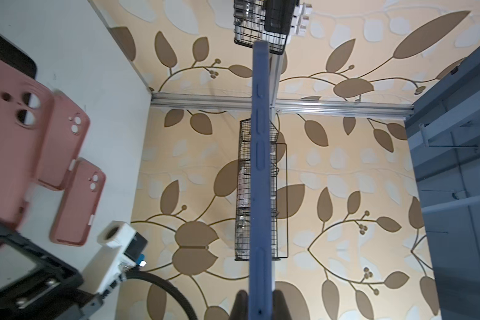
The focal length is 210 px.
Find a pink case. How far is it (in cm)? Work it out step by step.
Pixel: (73, 222)
Endpoints: (62, 199), (95, 210)
Size in the image = sqrt((95 - 62)^2 + (210 - 199)^2) = 35 px
Physical size ≈ 7.0 cm
Depth = focal length * physical size / size in the image = 210 * 7.0 / 35 = 42.0 cm
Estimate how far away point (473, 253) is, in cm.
235.8
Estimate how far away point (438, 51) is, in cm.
56.1
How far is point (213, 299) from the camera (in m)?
0.610
